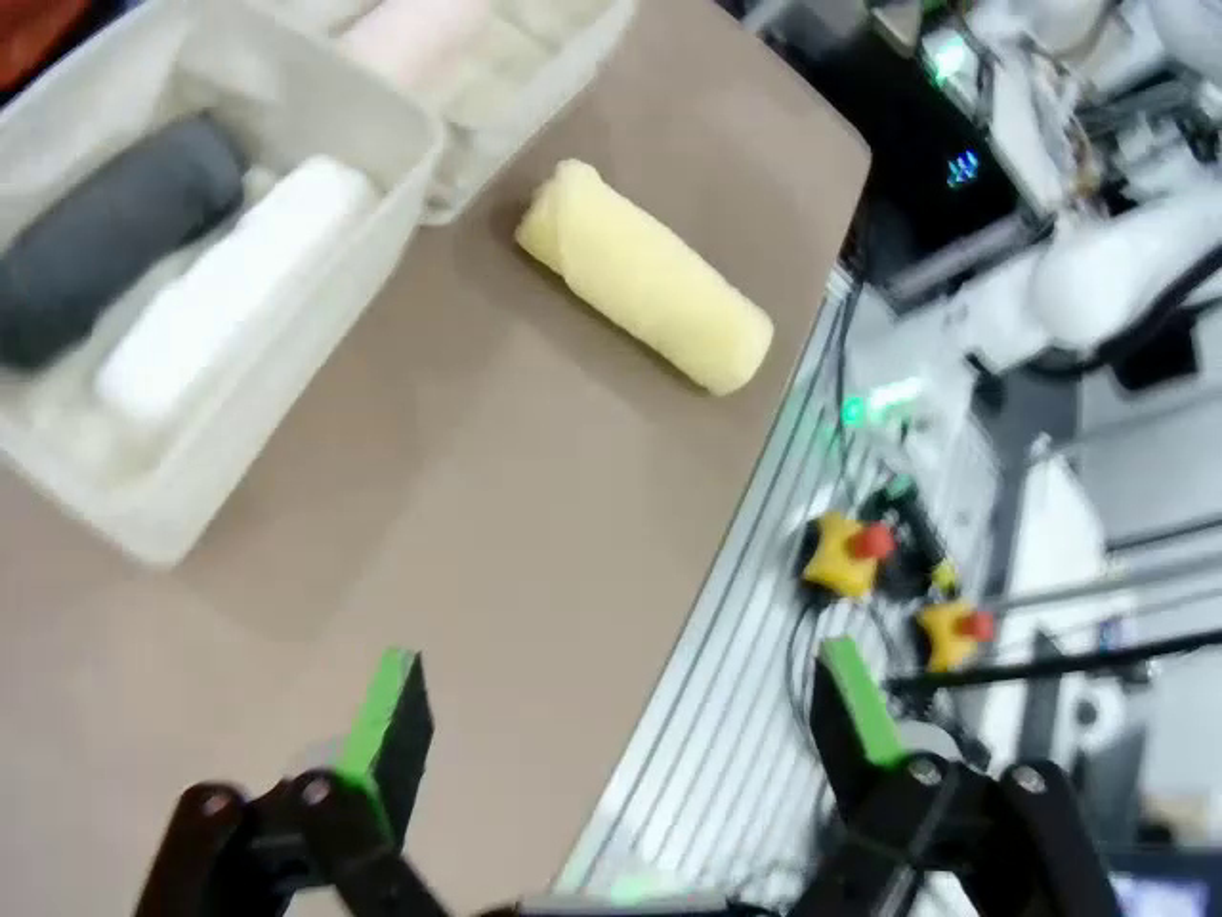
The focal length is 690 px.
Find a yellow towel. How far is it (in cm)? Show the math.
Location: (613, 253)
Opposite edges: (536, 193), (757, 369)
Span in pixels = sqrt((757 - 536)^2 + (369 - 193)^2) = 283 px
Actual span: about 21.3 cm
Distance from the camera = focal length * actual span / span in pixels = 690 * 21.3 / 283 = 51.9 cm
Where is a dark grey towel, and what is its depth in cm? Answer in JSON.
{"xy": [172, 186], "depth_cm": 32.8}
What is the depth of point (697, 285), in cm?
50.0
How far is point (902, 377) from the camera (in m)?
0.844
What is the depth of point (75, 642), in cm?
30.4
